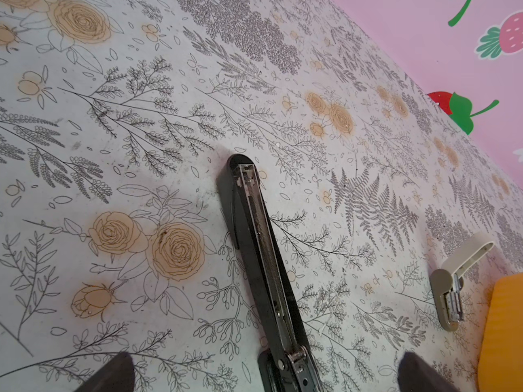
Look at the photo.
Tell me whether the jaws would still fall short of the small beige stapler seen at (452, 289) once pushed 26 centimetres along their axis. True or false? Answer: false
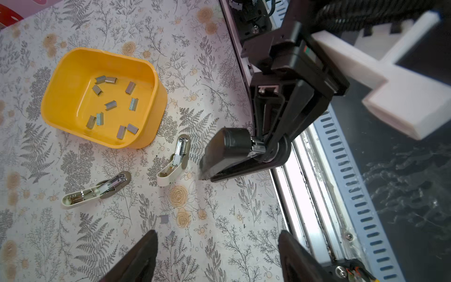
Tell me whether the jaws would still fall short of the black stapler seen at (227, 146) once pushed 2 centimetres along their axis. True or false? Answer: true
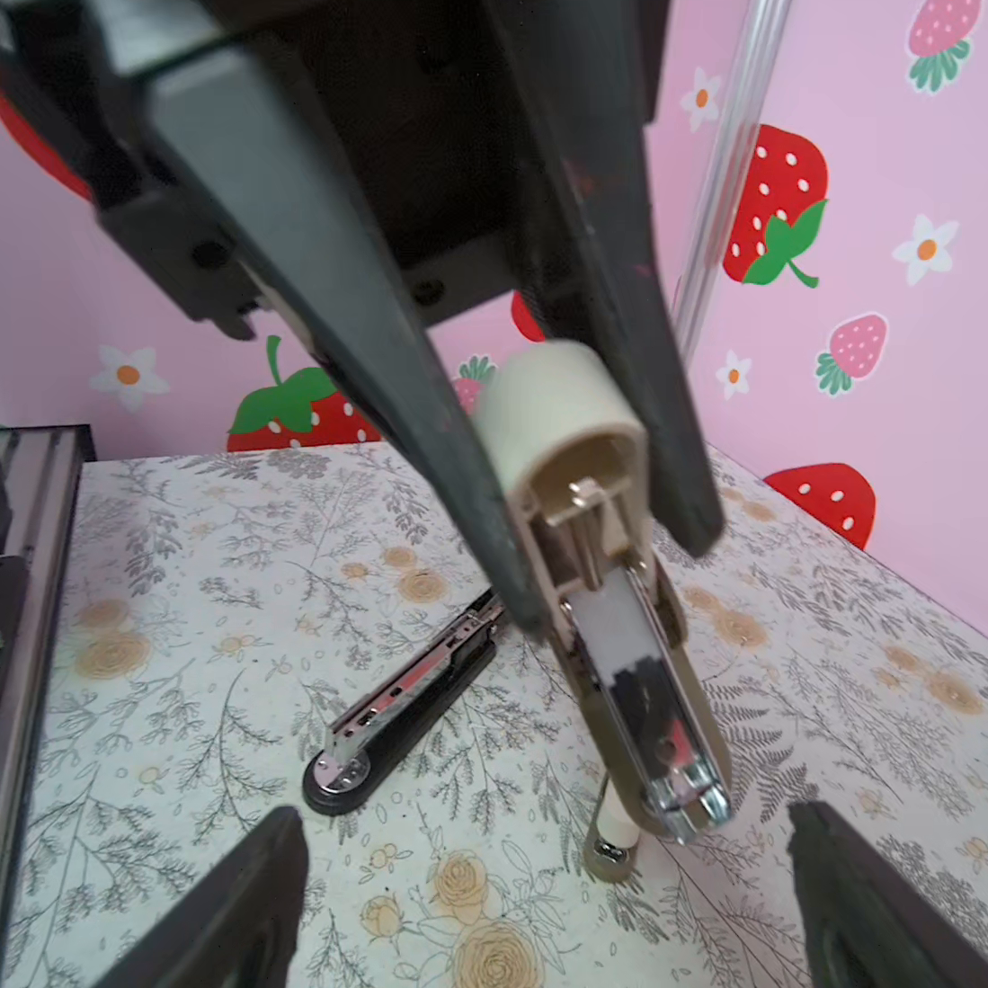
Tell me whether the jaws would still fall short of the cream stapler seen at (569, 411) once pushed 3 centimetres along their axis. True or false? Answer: false
